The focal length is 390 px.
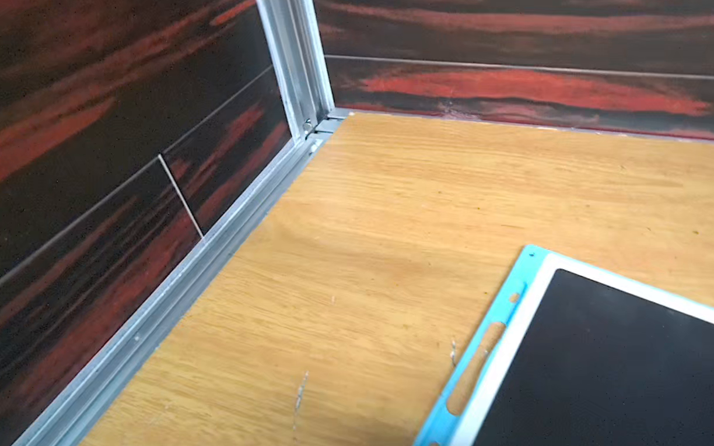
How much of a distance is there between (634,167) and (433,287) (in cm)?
22.2

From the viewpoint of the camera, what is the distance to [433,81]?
0.410 meters

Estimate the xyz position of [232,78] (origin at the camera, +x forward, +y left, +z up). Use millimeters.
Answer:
(403, 111, 123)

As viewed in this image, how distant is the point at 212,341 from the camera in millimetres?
262

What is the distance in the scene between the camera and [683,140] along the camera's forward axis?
1.115ft

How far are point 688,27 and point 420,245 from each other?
0.279 m

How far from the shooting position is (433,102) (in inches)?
16.61

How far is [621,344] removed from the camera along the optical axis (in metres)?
0.192

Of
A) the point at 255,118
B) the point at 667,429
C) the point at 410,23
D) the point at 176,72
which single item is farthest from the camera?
the point at 255,118

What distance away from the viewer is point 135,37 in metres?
0.322

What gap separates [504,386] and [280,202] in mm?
248

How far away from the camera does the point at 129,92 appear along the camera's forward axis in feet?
1.056

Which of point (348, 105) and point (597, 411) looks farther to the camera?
point (348, 105)

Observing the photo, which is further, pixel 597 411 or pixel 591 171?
pixel 591 171

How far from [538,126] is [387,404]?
31.7 cm

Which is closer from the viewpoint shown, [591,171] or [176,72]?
[591,171]

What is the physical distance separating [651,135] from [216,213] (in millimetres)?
419

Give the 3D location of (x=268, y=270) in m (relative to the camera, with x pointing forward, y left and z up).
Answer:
(0.299, 0.062, -0.035)

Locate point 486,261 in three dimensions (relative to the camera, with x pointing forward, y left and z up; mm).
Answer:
(260, -90, -25)

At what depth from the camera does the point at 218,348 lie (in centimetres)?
25.6

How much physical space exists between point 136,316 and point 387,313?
19.4 cm

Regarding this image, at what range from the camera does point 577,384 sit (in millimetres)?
181

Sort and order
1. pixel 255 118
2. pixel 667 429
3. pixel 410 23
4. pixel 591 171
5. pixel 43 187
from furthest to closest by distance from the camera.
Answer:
pixel 255 118 → pixel 410 23 → pixel 591 171 → pixel 43 187 → pixel 667 429
